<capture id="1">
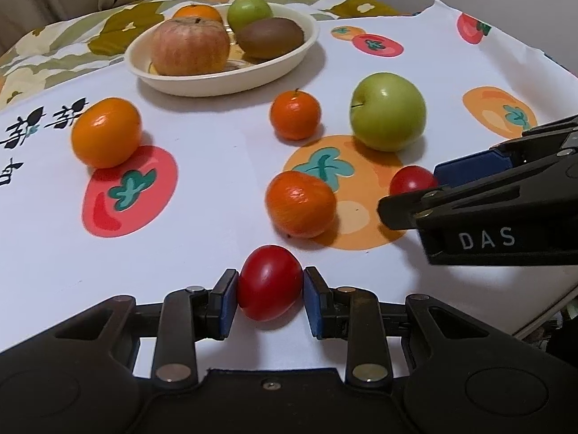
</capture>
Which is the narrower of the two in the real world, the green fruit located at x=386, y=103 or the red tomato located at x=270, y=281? red tomato
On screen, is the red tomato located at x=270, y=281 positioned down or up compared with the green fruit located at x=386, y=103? down
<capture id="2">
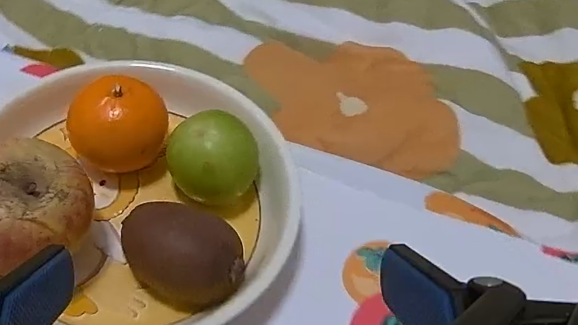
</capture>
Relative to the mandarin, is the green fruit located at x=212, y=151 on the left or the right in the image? right
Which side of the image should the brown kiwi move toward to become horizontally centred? right
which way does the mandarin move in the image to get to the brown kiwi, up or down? down
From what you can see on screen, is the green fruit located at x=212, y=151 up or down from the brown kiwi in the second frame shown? up
